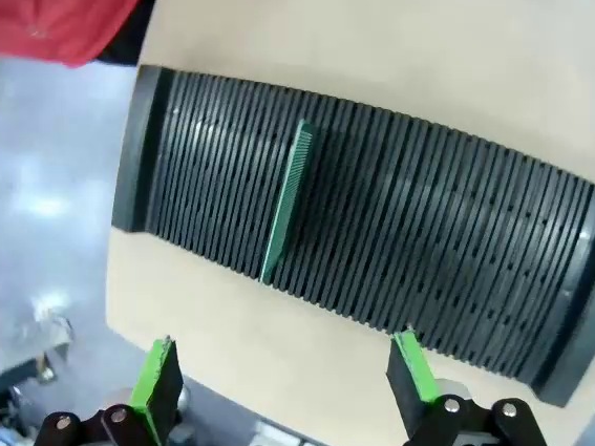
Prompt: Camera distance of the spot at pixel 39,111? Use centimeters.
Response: Estimated at 191.6 cm.

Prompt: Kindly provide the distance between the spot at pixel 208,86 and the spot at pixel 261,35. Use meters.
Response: Just about 0.075 m.

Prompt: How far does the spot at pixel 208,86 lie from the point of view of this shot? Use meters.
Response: Around 0.351 m.

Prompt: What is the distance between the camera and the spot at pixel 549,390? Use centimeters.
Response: About 24.0 cm.

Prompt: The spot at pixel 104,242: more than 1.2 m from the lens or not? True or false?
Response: True

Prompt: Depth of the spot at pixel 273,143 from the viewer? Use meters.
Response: Roughly 0.335 m from the viewpoint.

